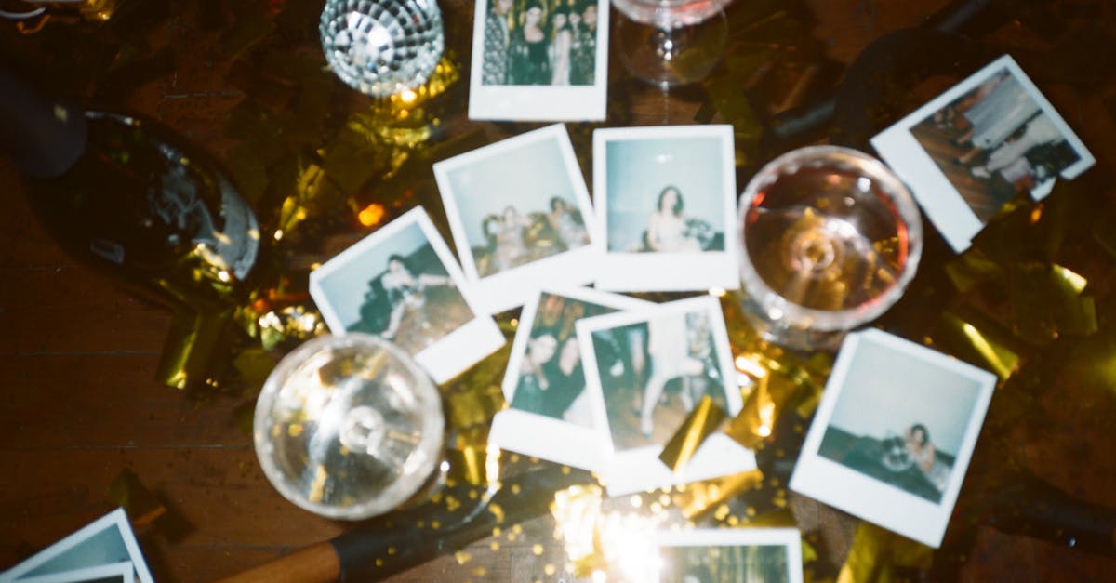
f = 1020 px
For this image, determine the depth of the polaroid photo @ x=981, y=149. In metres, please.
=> Roughly 0.610 metres from the viewpoint.
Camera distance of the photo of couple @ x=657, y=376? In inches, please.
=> It's 23.9 inches away.
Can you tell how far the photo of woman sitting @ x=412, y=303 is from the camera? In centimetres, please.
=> Maybe 62.8 centimetres.
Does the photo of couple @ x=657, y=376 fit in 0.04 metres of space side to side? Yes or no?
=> No
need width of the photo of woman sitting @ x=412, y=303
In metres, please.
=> I'd estimate 0.071 metres.
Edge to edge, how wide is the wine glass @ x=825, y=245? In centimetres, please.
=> roughly 10.6 centimetres
